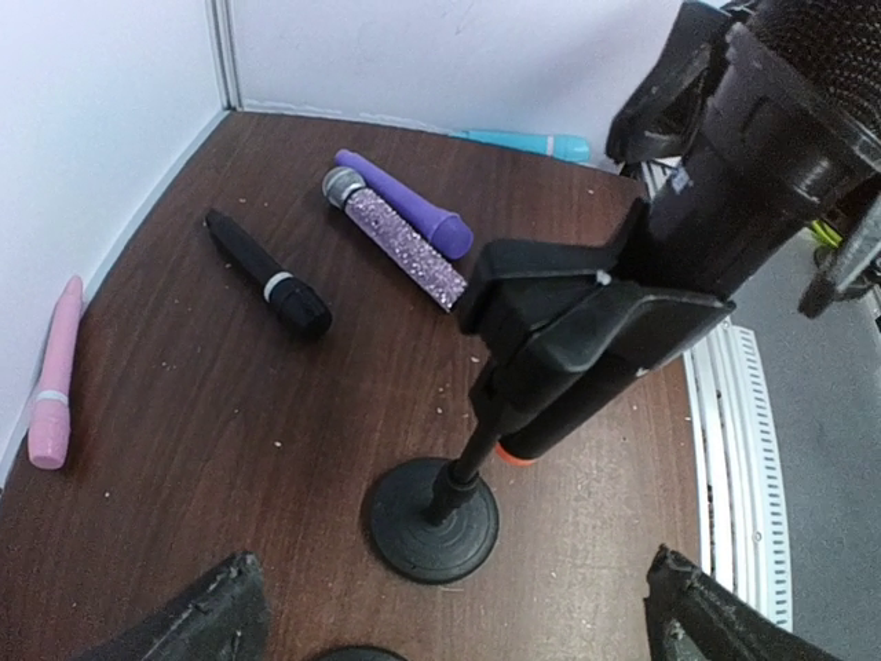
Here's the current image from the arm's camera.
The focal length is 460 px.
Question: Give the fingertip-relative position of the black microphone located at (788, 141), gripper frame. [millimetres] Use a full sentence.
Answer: From the current fingertip position, the black microphone located at (788, 141) is reached by moving 94 millimetres right, 98 millimetres up and 52 millimetres forward.

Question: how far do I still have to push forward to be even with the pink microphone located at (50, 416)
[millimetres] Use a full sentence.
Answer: The along-axis distance from the fingertips to the pink microphone located at (50, 416) works out to 197 millimetres.

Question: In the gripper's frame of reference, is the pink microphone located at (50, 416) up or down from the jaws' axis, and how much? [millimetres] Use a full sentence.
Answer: The up/down move of the end effector in its own frame that lines it up with the pink microphone located at (50, 416) is 107 millimetres down.

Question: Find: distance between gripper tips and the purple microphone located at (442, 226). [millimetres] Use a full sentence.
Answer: The purple microphone located at (442, 226) sits 443 millimetres from the gripper's fingertips.

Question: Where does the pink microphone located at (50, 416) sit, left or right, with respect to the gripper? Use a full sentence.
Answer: In the photo, the pink microphone located at (50, 416) is found to the left of the gripper.

